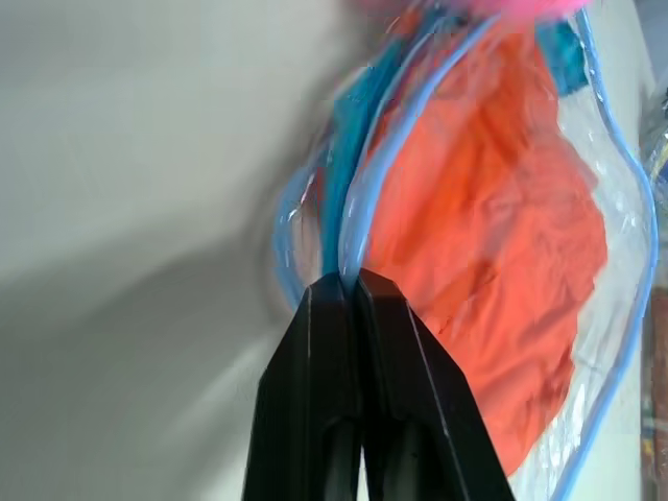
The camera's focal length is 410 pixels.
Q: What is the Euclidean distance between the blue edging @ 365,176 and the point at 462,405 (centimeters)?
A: 6.8 cm.
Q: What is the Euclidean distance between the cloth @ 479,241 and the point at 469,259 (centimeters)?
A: 1.1 cm.
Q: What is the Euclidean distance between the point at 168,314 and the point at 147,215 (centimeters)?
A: 2.4 cm.
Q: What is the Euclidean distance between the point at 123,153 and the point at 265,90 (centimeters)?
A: 4.9 cm.
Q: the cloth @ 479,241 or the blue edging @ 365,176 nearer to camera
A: The blue edging.
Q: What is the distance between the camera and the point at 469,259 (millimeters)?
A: 152 mm.
